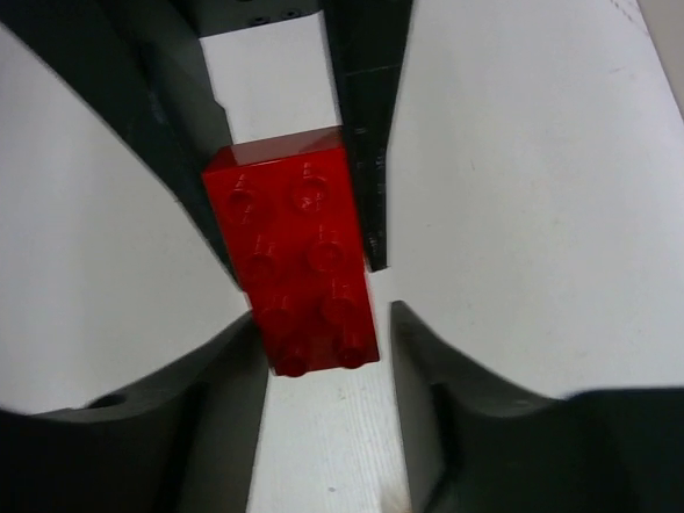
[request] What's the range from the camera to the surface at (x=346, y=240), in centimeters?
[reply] 11.1
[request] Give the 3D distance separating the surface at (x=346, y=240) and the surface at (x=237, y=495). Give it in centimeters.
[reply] 6.4
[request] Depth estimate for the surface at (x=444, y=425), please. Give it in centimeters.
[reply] 6.8
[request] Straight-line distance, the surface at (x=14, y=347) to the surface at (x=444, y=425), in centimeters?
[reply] 38.2
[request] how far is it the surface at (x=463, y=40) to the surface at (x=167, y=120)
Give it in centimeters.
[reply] 46.7
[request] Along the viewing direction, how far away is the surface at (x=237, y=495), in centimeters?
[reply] 10.4
